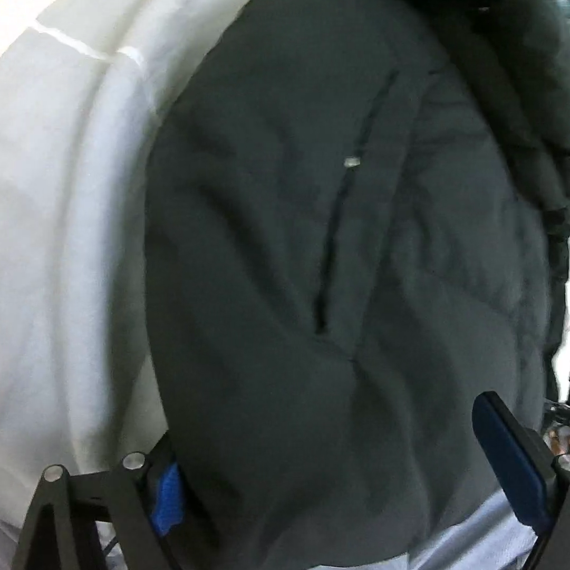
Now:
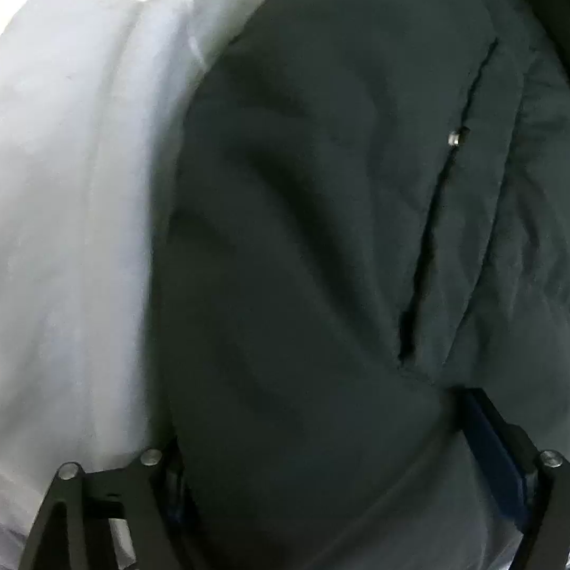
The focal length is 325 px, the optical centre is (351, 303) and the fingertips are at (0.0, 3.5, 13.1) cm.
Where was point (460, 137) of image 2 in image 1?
[360, 159]
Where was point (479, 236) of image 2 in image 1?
[373, 237]
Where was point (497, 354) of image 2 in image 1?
[403, 330]
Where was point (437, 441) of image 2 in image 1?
[361, 406]
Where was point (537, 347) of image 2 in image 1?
[441, 326]
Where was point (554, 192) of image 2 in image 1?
[444, 195]
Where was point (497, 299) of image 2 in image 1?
[396, 286]
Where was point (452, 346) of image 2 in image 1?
[361, 328]
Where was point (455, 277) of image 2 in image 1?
[358, 270]
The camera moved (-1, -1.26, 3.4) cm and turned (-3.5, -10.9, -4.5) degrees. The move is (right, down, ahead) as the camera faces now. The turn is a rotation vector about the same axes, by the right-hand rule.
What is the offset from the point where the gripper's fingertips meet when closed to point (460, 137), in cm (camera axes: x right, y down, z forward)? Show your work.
Same point in image 1: (360, 159)
Lens distortion: too large to triangulate
Depth: about 11.3 cm
Right of the camera: about 4.4 cm
Down from the camera: about -6.7 cm
Offset = (right, down, depth) - fingertips = (4.4, -6.7, 11.3) - (0.0, 3.5, 13.1) = (4.4, -10.2, -1.8) cm
Is that point where the fingertips would close? no
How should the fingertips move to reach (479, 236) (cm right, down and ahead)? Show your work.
Same point in image 1: (373, 237)
Lens distortion: too large to triangulate
Depth: about 11.8 cm
Right of the camera: about 5.0 cm
Down from the camera: about -2.6 cm
Offset = (right, down, depth) - fingertips = (5.0, -2.6, 11.8) - (0.0, 3.5, 13.1) = (5.0, -6.1, -1.3) cm
Is that point where the fingertips would close? no
